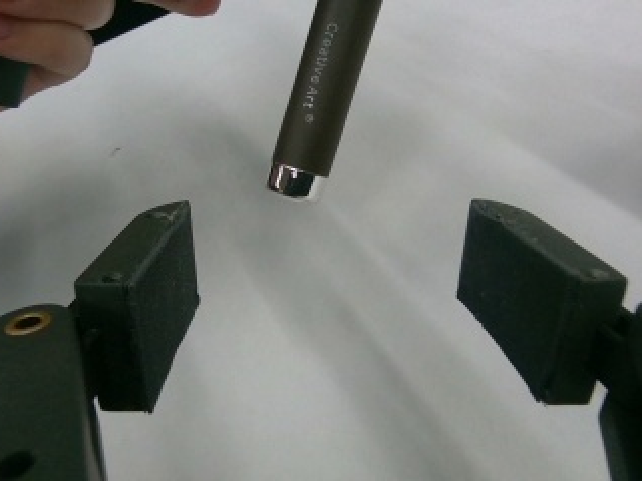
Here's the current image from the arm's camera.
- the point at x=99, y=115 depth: 28.6 cm
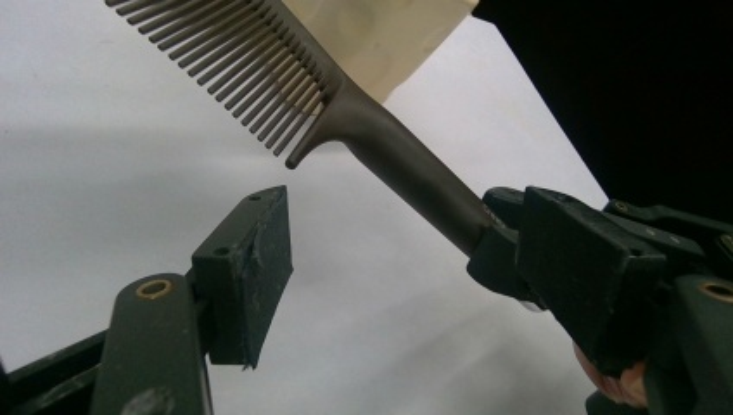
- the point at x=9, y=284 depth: 12.7 cm
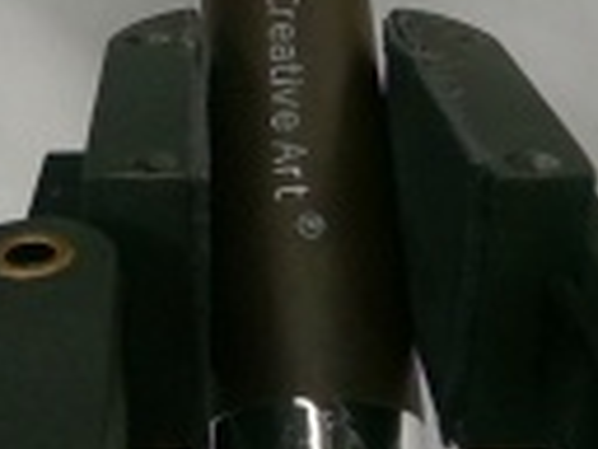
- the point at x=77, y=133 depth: 19.7 cm
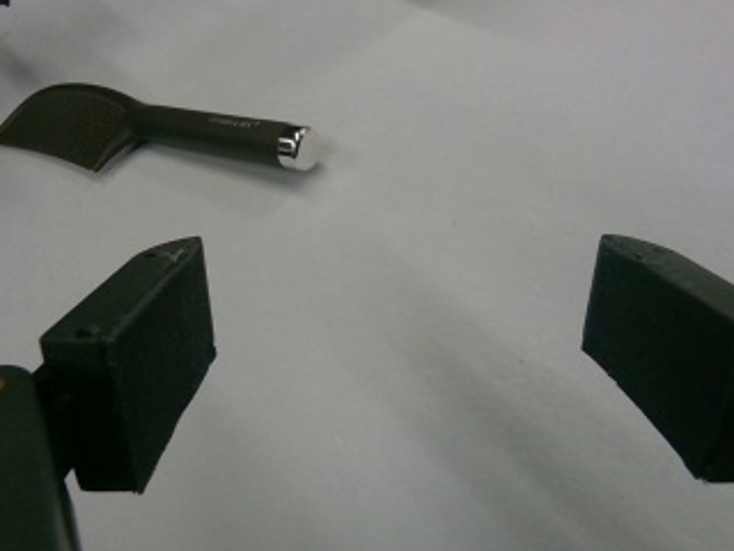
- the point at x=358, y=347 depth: 17.1 cm
